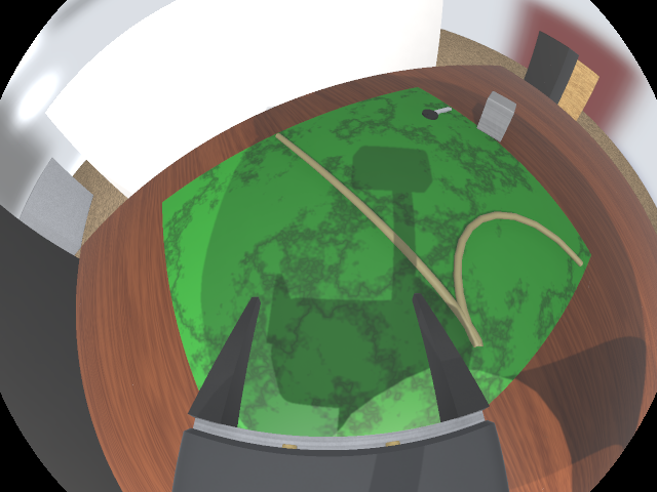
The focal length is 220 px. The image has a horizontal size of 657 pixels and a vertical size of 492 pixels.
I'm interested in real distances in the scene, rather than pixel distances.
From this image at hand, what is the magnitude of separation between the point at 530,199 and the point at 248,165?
301 millimetres

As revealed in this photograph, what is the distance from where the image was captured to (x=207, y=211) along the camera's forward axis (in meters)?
0.198

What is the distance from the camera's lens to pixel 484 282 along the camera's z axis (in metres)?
0.138

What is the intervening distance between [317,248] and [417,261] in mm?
73

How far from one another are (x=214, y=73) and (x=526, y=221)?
0.590 m

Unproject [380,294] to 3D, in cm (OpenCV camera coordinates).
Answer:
(3.5, 3.3, 14.6)

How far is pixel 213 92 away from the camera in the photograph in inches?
14.87

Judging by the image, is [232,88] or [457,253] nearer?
[457,253]

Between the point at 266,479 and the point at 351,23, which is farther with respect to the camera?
the point at 351,23

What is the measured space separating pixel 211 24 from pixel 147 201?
0.383 m

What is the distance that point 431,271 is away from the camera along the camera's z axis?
148 millimetres

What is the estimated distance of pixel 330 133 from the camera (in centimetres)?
22.3

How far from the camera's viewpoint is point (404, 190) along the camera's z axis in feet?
0.590

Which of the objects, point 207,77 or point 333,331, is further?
point 207,77

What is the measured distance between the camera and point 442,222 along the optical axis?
16.3cm

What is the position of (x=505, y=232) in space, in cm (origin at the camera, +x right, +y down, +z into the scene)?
(15.4, -1.2, 15.2)

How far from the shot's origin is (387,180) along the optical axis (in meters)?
0.186
